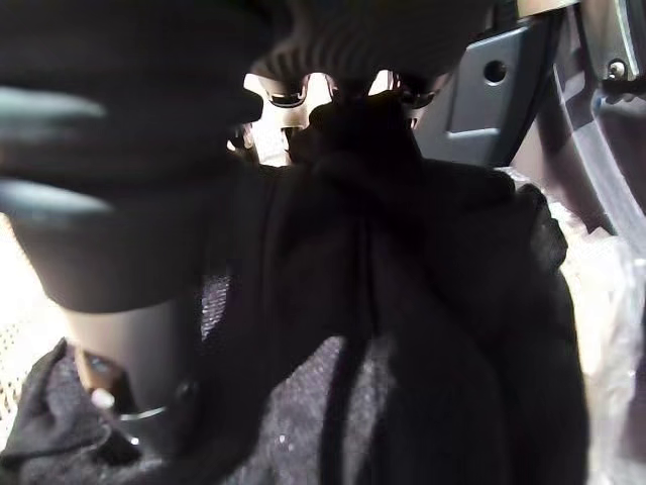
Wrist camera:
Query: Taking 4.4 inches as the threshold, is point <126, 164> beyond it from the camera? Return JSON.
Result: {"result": false}
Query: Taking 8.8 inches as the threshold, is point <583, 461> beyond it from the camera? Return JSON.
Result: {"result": false}
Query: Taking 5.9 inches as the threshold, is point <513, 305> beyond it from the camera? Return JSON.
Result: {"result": false}
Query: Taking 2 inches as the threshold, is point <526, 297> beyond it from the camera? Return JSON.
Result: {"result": true}
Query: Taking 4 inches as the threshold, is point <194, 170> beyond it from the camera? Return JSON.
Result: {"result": false}
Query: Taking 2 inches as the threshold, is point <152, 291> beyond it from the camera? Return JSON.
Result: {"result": true}
